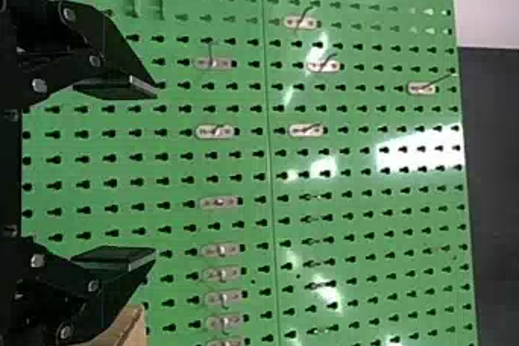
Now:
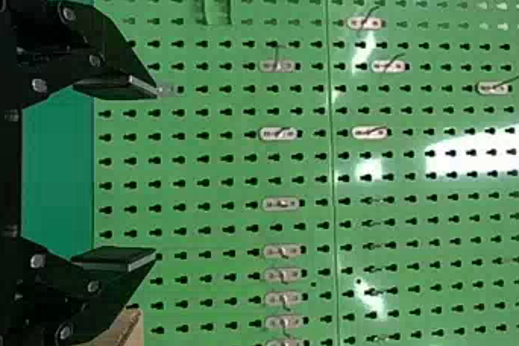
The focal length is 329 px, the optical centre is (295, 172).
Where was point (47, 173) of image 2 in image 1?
out of view
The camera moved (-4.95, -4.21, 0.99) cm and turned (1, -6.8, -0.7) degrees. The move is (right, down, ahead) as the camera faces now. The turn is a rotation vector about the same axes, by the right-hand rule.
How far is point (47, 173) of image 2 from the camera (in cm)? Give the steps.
Same point in image 1: out of view, so can't triangulate
Depth by eye ≈ 64.9 cm
